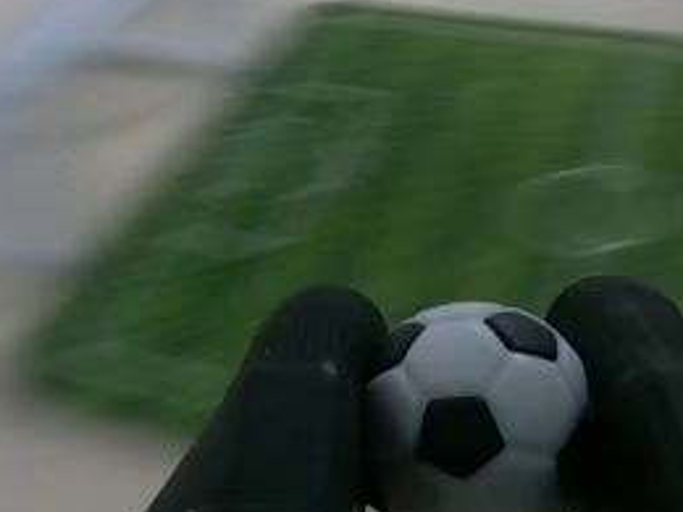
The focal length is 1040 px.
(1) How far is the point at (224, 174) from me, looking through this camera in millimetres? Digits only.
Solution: 280
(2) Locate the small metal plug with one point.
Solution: no small metal plug visible
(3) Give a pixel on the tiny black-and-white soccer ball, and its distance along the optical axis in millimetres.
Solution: (471, 426), 80 mm
